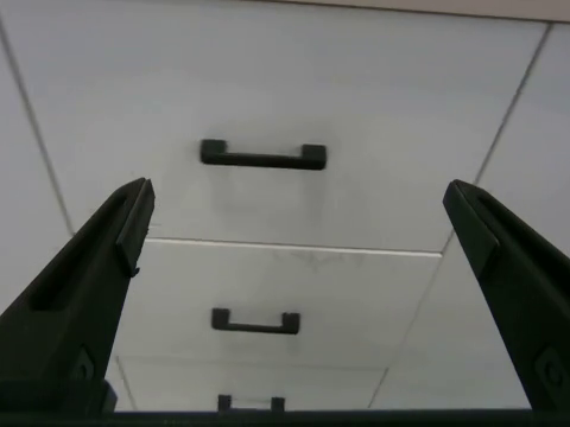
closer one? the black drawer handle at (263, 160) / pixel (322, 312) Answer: the black drawer handle at (263, 160)
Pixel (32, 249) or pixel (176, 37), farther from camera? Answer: pixel (32, 249)
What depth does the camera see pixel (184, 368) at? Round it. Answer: 50 cm
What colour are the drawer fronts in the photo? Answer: White or pale grey
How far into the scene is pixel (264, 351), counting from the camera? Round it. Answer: 48 cm
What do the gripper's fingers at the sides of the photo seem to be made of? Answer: They seem to be made of dark plastic.
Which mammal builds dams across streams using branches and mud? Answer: The beaver builds dams across streams using branches and mud.
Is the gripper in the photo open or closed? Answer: It is open
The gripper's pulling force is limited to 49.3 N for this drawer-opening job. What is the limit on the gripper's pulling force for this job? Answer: The pulling force is limited to 49.3 N.
